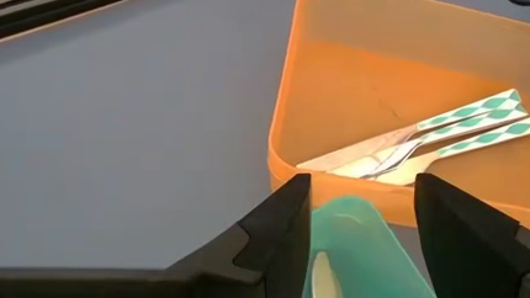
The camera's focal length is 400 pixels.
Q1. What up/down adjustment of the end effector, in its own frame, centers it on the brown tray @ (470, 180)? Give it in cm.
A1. down by 10.1 centimeters

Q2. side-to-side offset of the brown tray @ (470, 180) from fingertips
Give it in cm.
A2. right by 10.7 centimeters

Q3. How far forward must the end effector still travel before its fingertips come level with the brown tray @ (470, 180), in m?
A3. 0.191 meters

